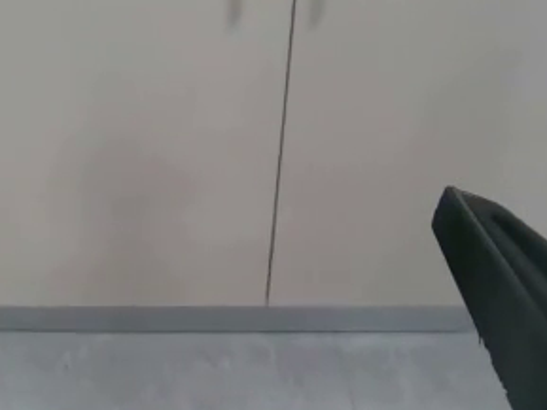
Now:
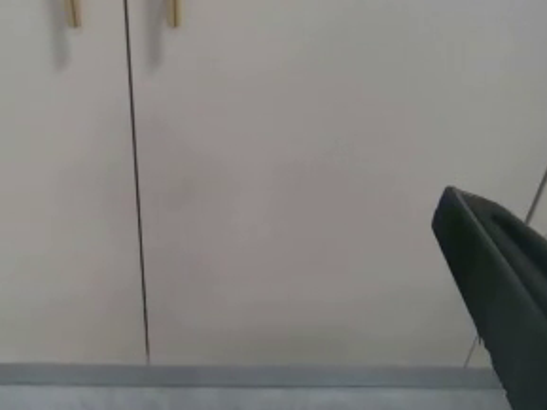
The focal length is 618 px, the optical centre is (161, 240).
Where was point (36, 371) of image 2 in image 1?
[152, 318]
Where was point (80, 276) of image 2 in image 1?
[219, 219]
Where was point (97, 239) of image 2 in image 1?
[241, 183]
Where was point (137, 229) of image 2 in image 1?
[277, 174]
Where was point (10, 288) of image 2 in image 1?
[153, 231]
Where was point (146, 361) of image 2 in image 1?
[267, 303]
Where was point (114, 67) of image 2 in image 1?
[282, 22]
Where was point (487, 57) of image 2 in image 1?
out of view
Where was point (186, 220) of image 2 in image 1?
[323, 164]
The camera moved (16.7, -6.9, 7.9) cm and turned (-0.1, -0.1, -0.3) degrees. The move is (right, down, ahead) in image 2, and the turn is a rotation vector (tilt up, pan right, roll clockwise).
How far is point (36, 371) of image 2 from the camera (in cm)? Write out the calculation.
Match in image 1: (152, 318)
Lens distortion: small
Without the rotation = (152, 318) rotated by (0.1, 0.1, 0.3) degrees = (153, 317)
Shift in x = 153 - 36 = 117 px
Pixels from centre = 153 - 161 = -8 px
Depth = (focal length * move right - pixels from centre * move ahead) / shift = (618 * 16.7 - (-8) * 7.9) / 117 = (10320.6 - (-63.2)) / 117 = 10383.8 / 117 = 88.8 cm
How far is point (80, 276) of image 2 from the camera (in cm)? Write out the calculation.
Match in image 1: (219, 219)
Lens distortion: small
Without the rotation = (219, 219) rotated by (0.1, 0.1, 0.3) degrees = (220, 218)
Shift in x = 220 - 80 = 140 px
Pixels from centre = 220 - 161 = 59 px
Depth = (focal length * move right - pixels from centre * move ahead) / shift = (618 * 16.7 - 59 * 7.9) / 140 = (10320.6 - 466.1) / 140 = 9854.5 / 140 = 70.4 cm
